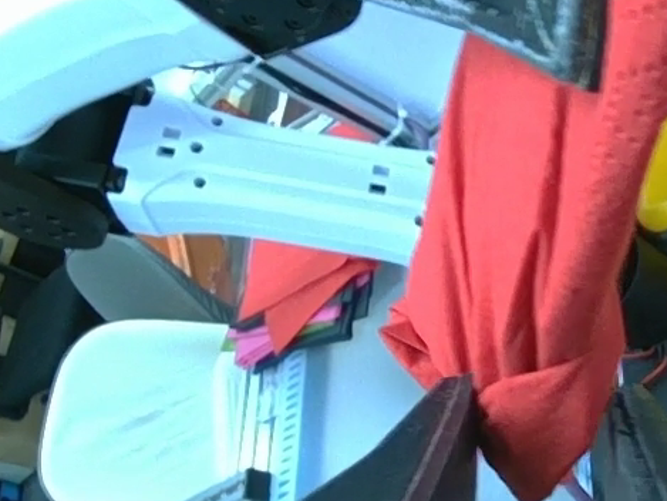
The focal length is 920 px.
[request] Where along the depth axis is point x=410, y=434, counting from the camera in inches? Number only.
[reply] 4.6
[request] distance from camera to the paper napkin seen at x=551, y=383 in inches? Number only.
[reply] 4.8
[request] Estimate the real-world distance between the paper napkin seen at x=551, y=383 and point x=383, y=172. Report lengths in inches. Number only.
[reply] 13.9
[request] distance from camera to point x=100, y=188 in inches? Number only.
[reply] 18.5
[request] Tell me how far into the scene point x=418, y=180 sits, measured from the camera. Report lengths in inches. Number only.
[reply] 18.3
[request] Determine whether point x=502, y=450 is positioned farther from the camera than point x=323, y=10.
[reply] No
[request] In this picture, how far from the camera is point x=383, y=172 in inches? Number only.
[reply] 18.5
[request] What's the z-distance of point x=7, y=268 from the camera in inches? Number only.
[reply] 163.4
